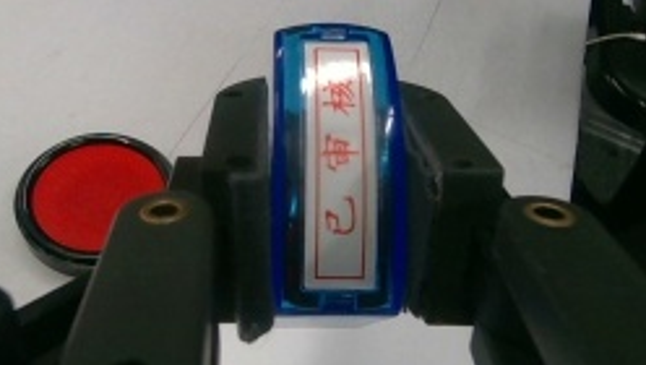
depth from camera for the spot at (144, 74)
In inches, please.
11.8 inches
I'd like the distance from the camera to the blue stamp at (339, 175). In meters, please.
0.080 meters
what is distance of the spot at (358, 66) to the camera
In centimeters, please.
8.2 centimeters
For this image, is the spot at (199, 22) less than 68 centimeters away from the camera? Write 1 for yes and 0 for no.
1
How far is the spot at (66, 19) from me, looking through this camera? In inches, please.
12.2 inches
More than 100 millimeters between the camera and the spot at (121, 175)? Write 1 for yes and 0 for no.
1
